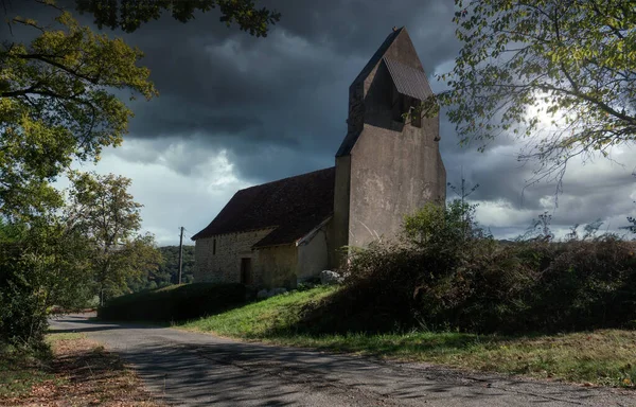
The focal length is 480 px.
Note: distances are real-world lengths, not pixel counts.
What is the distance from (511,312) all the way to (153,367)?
869cm

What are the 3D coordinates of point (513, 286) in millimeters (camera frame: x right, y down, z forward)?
(5264, 2240, 13039)

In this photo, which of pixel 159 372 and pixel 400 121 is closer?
pixel 159 372

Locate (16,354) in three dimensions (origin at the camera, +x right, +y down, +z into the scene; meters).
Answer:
(-7.03, 3.52, 11.29)

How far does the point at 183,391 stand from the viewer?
6906 mm

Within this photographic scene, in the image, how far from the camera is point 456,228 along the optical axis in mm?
14656

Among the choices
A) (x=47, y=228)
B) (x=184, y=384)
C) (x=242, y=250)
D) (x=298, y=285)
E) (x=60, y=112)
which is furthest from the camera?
(x=242, y=250)

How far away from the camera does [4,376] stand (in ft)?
29.6

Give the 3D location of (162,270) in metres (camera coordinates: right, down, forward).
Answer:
(-22.32, 9.67, 69.62)

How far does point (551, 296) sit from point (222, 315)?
13779 mm

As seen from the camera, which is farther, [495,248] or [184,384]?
[495,248]

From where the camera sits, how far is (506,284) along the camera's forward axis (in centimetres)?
1315

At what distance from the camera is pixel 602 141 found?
1200 centimetres

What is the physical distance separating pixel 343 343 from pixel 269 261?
45.5ft

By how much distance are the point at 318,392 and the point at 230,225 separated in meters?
25.5

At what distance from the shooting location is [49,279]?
12102 millimetres

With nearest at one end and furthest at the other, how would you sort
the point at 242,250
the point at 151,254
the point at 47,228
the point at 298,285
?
the point at 47,228 → the point at 298,285 → the point at 242,250 → the point at 151,254

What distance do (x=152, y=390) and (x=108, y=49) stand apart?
10802 millimetres

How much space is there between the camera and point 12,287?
1189 centimetres

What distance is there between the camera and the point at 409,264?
14.5m

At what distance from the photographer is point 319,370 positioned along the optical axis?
25.5ft

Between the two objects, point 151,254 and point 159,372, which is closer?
point 159,372

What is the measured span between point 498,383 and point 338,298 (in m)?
9.09
